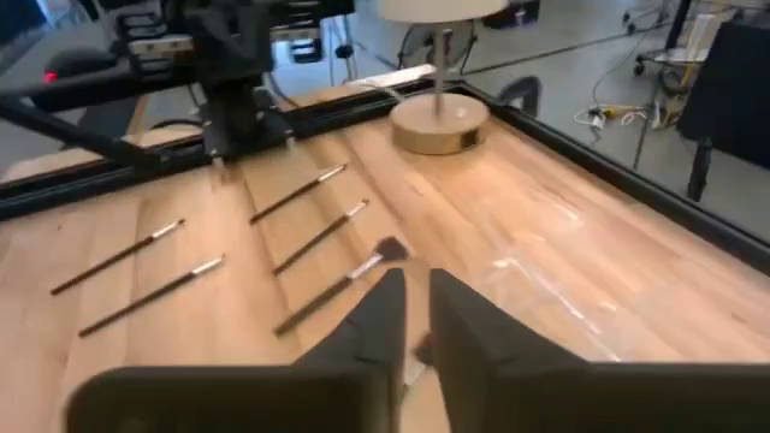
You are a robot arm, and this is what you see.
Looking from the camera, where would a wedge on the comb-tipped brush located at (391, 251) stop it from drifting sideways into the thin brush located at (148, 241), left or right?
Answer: left
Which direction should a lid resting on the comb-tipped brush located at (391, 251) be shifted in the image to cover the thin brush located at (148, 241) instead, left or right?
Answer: left
